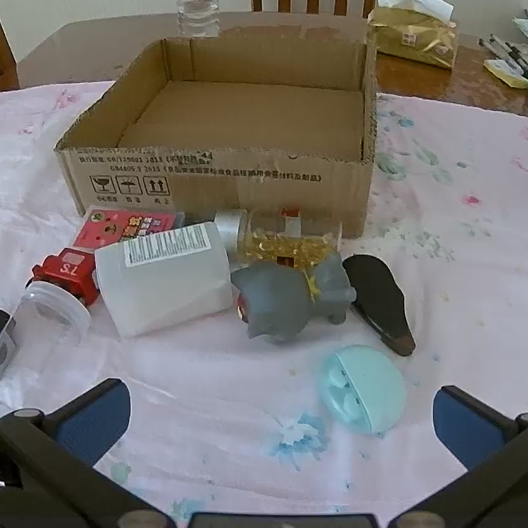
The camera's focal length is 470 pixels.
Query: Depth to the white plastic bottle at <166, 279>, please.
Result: 28.5 cm
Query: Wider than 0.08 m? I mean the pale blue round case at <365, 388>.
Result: no
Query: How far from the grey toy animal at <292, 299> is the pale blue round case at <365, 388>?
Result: 7.2 cm
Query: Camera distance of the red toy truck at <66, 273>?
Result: 32.1 cm
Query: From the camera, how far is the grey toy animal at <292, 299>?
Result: 29.6 cm
